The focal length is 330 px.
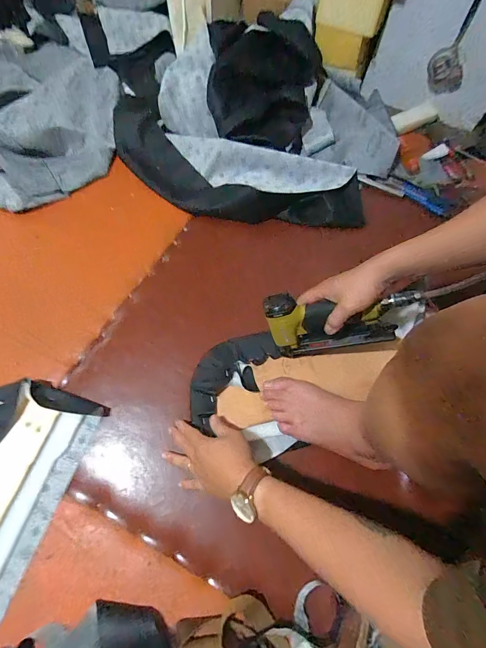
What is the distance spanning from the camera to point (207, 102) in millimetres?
829

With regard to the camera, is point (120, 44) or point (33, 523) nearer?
point (33, 523)

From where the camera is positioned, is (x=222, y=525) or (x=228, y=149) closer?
(x=222, y=525)

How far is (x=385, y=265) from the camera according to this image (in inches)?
18.74

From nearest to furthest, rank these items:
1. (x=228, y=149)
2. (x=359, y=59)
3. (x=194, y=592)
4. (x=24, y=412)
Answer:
(x=194, y=592) < (x=24, y=412) < (x=228, y=149) < (x=359, y=59)

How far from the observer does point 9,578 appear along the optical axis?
474mm

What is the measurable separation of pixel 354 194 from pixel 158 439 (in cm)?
70.3

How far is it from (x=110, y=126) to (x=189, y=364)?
0.673 m

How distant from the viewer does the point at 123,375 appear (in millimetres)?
612

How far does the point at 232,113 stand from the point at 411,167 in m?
0.473

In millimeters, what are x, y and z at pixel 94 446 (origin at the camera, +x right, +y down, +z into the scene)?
(-263, 215, 563)

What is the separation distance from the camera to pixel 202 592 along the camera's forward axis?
49.3cm

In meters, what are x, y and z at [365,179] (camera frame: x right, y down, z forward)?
(0.295, -0.354, 0.826)

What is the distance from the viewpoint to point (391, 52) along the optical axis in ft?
2.932

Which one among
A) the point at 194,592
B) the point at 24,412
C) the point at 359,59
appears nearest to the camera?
the point at 194,592

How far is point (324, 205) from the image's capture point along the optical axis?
0.783 m

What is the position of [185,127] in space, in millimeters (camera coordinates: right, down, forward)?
(-152, -505, 827)

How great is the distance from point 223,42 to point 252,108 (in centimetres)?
18.0

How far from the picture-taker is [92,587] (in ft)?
1.582

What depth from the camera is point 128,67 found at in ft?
3.054

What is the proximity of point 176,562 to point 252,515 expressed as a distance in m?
0.199

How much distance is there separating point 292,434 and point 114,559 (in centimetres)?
34.2

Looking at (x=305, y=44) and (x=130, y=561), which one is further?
(x=305, y=44)
